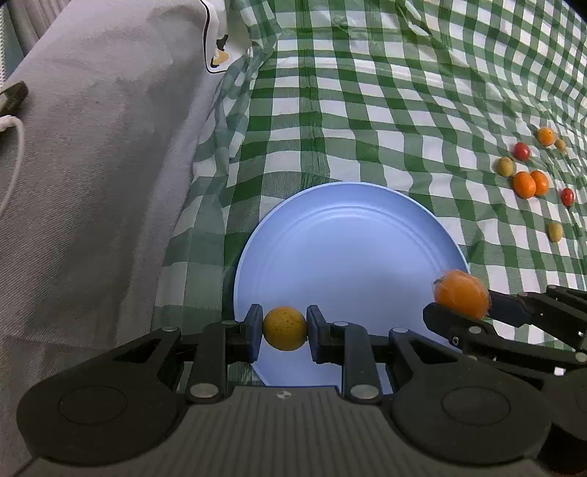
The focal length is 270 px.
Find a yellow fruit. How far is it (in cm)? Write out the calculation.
Position in the image: (285, 328)
Opposite edges: (285, 306), (285, 351)
Size in pixels = 351 - 306 = 45 px
True size ~ 2.2 cm
Depth = focal length * true size / size in pixels = 270 * 2.2 / 45 = 13.2 cm
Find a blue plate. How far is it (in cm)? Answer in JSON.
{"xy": [349, 239], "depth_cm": 22.7}
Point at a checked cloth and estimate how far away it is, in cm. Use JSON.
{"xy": [367, 110], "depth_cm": 30.6}
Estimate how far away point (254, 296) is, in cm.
19.4
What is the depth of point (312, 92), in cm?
31.5
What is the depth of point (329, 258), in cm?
22.1
